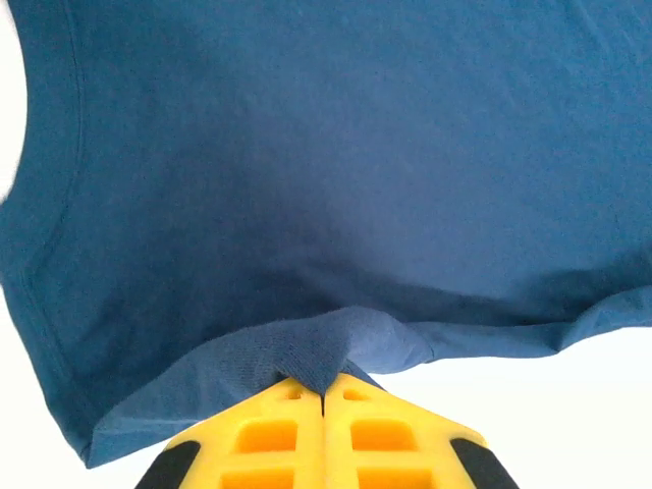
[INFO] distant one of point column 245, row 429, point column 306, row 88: point column 306, row 88
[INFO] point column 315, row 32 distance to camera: 25.3cm
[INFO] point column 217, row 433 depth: 6.5cm
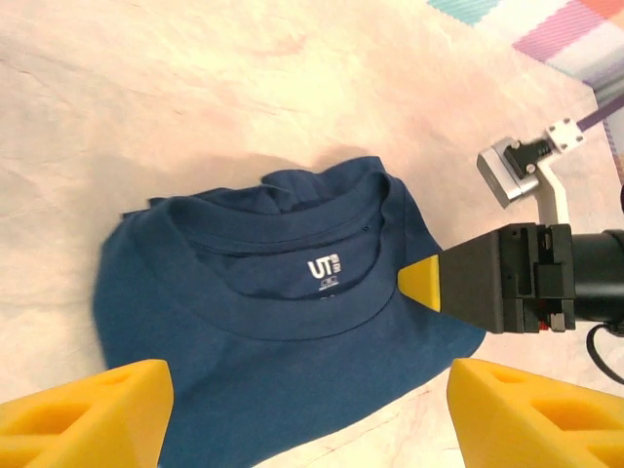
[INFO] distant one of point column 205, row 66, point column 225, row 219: point column 205, row 66
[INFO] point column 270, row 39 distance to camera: 31.6cm
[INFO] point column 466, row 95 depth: 44.3cm
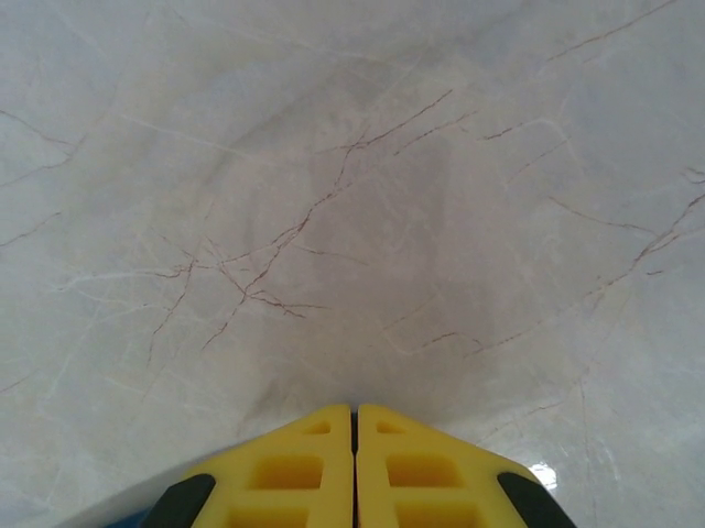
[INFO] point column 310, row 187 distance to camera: 8.9cm
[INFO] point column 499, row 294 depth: 9.1cm
